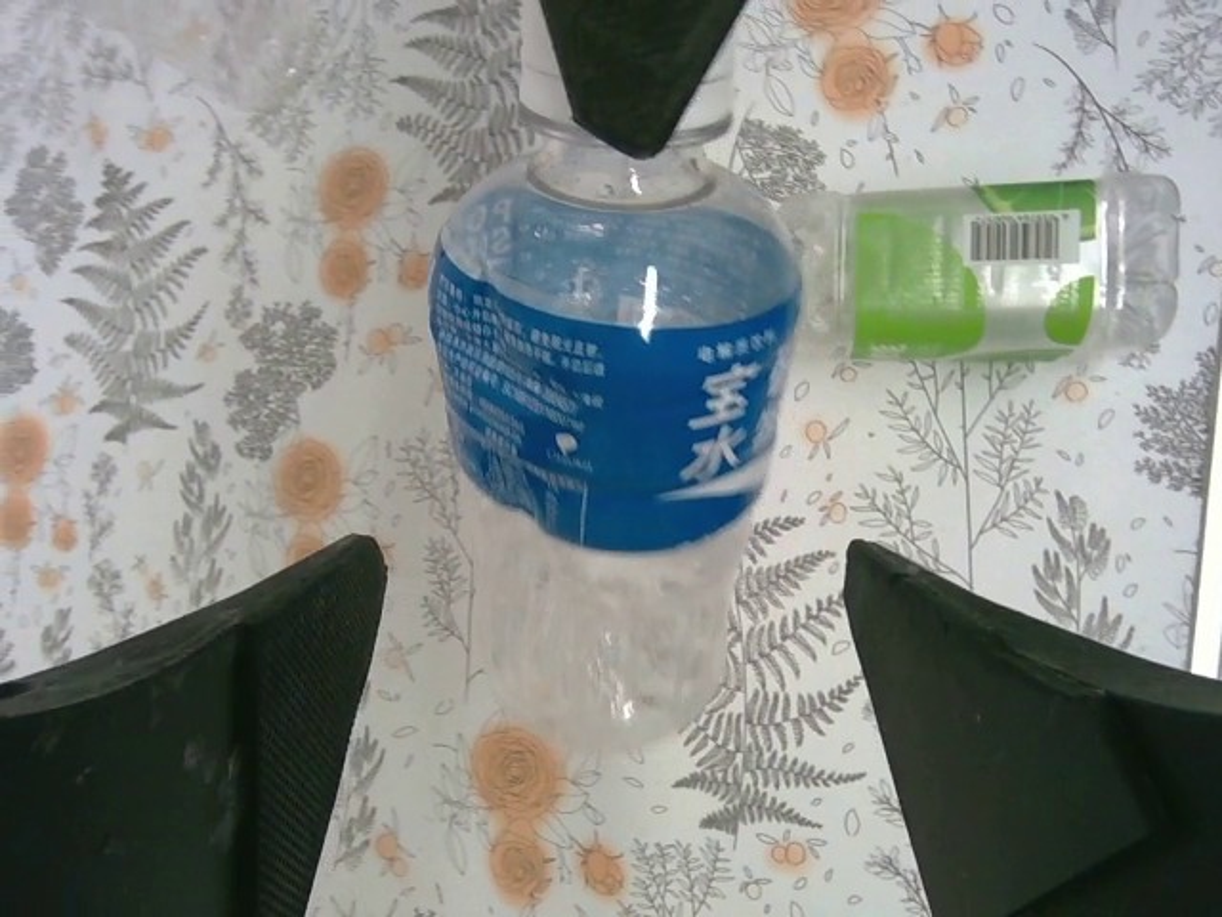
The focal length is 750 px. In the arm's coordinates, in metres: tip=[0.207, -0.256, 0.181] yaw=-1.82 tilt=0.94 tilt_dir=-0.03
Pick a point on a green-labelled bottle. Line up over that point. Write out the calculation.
Green-labelled bottle: pixel (993, 264)
Where the gripper would land: (732, 520)
Gap right in the image ≈ 0.092 m
Gap up in the image ≈ 0.084 m
Image right, in the arm's axes = (cos(yaw), sin(yaw)) = (cos(-1.82), sin(-1.82)) = (-0.247, -0.969)
Image up, in the arm's axes = (-sin(yaw), cos(yaw)) = (0.969, -0.247)
Move = gap right * image right + gap up * image up = 0.092 * (-0.247, -0.969) + 0.084 * (0.969, -0.247) = (0.059, -0.110) m
Goal = tip + move = (0.207, -0.256) + (0.059, -0.110) = (0.266, -0.366) m
Distance to move = sqrt(0.059^2 + (-0.110)^2) = 0.125 m
Lined up before the move (within 0.02 m)? 0.125 >= 0.02, so no
